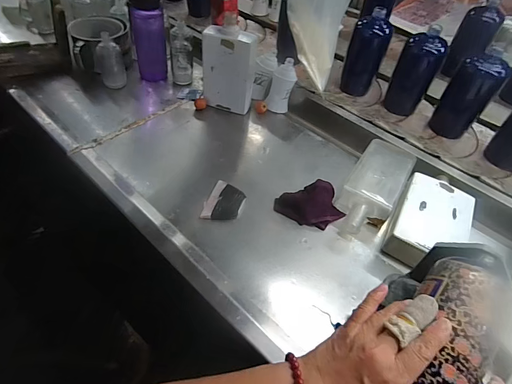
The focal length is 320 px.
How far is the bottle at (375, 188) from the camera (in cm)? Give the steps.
Edges: (393, 144), (346, 238)
Actual size ≈ 18.9 cm
Size in pixels = √((393 - 346)² + (238 - 144)²) = 105 px
Distance = focal length · actual size / size in pixels = 320 · 18.9 / 105 = 57.6 cm
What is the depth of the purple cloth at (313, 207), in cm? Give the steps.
Edges: (274, 211), (333, 186)
Actual size ≈ 10.8 cm
Size in pixels = √((333 - 274)² + (211 - 186)²) = 64 px
Distance = focal length · actual size / size in pixels = 320 · 10.8 / 64 = 54.0 cm
